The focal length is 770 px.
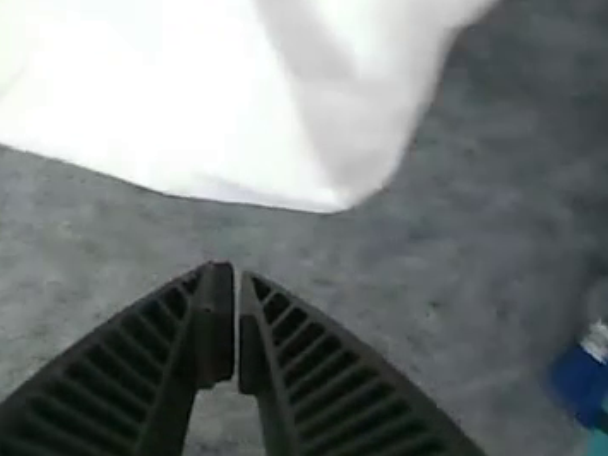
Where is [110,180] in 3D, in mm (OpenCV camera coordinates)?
(-52, -13, 207)

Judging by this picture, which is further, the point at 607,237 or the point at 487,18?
the point at 607,237

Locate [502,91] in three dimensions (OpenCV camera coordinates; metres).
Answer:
(0.053, -0.036, 0.204)

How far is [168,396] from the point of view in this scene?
0.107 meters

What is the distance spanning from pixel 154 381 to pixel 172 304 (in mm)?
21

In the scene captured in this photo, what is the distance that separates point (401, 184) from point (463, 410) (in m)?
0.075

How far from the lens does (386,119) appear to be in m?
0.189

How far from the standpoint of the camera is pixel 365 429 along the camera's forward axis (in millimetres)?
96

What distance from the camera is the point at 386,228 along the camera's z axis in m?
0.216

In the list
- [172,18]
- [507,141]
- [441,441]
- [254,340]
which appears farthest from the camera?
[507,141]

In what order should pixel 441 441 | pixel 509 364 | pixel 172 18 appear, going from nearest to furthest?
1. pixel 441 441
2. pixel 172 18
3. pixel 509 364

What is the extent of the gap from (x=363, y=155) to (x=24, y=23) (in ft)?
0.287

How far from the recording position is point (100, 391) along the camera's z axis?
101 millimetres

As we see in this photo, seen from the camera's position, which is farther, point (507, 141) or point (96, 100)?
point (507, 141)

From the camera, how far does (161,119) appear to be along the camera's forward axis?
0.185 metres

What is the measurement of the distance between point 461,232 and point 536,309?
0.033 metres

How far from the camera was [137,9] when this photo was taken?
178mm

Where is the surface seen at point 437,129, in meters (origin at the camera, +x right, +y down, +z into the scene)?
(0.036, -0.026, 0.207)

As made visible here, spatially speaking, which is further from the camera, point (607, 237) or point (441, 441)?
point (607, 237)

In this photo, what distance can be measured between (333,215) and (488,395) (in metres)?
0.075

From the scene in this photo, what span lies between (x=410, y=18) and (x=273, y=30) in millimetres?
32

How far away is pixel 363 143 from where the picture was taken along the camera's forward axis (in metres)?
0.191

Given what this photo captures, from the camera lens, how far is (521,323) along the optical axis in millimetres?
229
